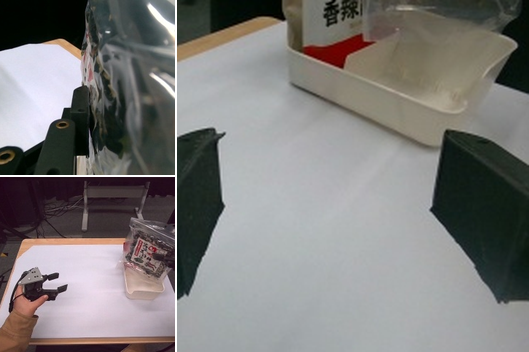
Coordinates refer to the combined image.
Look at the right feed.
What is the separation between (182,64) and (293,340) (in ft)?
1.27

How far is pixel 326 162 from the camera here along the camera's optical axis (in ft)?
1.16

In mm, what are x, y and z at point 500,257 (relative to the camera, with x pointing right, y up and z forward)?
(32, -18, 86)

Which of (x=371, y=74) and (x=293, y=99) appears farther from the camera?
(x=371, y=74)

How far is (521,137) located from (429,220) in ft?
0.67

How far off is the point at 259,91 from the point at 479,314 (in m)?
0.33

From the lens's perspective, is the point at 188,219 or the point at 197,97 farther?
the point at 197,97

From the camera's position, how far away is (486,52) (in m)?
0.44

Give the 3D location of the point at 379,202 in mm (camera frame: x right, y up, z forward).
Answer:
(22, -24, 327)

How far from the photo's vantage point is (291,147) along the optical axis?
0.36m

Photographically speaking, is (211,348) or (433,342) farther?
(433,342)

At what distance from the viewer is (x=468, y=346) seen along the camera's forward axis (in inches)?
9.68

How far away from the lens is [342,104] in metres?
0.42

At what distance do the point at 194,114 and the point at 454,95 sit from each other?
1.042 feet

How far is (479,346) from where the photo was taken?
0.25m

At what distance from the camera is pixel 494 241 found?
8.7 cm

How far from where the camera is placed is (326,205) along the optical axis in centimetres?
31.2
